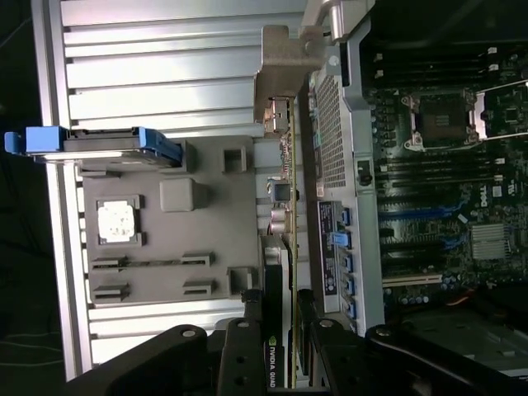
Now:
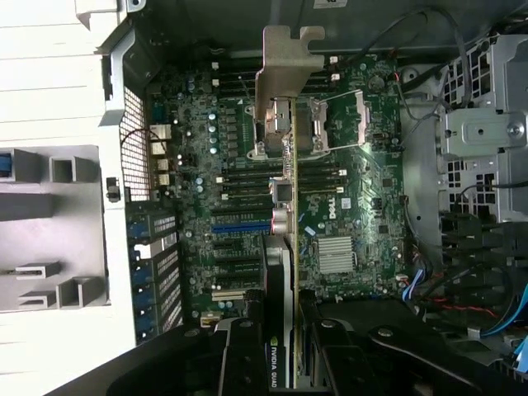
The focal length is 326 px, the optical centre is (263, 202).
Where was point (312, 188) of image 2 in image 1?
[465, 177]
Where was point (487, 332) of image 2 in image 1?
out of view
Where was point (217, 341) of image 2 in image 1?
on the gripper
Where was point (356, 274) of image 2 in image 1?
[506, 260]
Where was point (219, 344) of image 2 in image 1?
on the gripper
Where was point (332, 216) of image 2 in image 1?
[483, 204]
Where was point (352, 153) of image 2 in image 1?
[502, 142]
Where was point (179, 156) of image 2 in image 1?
hidden
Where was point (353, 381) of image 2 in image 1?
on the gripper
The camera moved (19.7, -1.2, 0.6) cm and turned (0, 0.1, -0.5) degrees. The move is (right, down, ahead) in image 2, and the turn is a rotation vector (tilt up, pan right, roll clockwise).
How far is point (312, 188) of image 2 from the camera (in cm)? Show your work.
Match in image 1: (465, 177)
Lens distortion: small
Without the rotation = (465, 177) rotated by (0, -0.1, 0.5) degrees = (464, 179)
Shift in x = 464 - 312 = 152 px
Pixels from centre = 464 - 263 = 201 px
Depth = (focal length · move right - pixels from centre · move ahead) / shift = (326 · 19.7 - 201 · 0.6) / 152 = (6422.2 - 120.6) / 152 = 6301.6 / 152 = 41.5 cm
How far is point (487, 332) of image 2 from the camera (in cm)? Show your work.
Match in image 1: out of view, so can't triangulate
Estimated depth ≈ 33.4 cm
